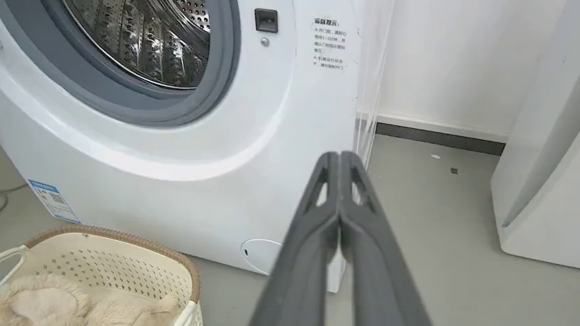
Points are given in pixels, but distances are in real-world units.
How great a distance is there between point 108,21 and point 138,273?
44.6 centimetres

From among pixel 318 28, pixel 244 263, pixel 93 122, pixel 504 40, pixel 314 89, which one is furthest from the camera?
pixel 504 40

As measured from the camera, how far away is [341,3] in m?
0.276

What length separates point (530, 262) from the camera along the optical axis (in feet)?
2.068

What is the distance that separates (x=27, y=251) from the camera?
55.5 cm

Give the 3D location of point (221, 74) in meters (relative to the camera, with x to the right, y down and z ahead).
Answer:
(-0.077, -0.101, 0.389)

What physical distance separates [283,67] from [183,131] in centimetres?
19.1

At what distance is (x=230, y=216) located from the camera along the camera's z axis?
53.5cm

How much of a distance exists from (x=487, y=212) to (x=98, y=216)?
804 mm

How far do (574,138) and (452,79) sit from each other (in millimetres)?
361

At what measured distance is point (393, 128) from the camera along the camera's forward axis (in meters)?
0.938

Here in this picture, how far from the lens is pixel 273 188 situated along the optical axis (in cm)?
45.8

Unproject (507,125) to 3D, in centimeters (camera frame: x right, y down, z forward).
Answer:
(55.2, -9.3, 79.4)

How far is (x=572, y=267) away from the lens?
0.610m

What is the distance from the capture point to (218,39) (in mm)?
359

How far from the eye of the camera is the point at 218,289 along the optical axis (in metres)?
0.644

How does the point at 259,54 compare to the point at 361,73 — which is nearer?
the point at 361,73

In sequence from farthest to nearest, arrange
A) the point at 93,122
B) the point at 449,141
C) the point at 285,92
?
1. the point at 449,141
2. the point at 93,122
3. the point at 285,92

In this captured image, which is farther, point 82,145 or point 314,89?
point 82,145

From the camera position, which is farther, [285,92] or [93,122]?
[93,122]

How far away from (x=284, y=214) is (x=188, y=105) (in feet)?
0.631

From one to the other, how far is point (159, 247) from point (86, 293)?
0.112 meters

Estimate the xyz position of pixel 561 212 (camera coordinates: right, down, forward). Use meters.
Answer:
(0.452, 0.085, 0.516)
